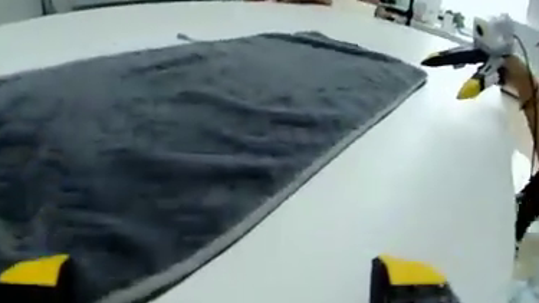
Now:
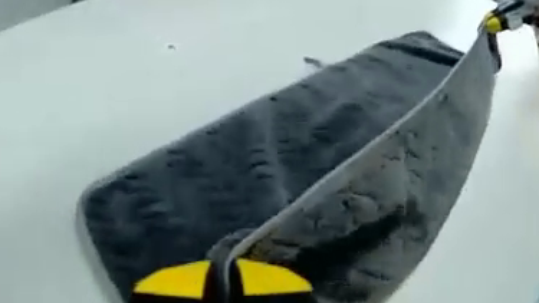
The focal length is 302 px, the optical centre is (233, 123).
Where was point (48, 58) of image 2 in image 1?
[4, 50]
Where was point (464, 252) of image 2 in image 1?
[397, 212]
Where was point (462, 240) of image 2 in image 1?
[392, 201]
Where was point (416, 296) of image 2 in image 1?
[328, 251]
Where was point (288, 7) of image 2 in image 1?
[234, 27]
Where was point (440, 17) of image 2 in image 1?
[390, 44]
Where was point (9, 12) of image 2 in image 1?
out of view
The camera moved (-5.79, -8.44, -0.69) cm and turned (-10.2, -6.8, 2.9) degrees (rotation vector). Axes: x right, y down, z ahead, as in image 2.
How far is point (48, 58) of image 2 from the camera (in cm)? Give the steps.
In image 1: (4, 50)
Lens distortion: too large to triangulate
Estimated depth ≈ 48.9 cm
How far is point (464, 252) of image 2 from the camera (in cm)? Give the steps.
In image 1: (397, 212)
Lens distortion: too large to triangulate
Estimated depth ≈ 18.0 cm
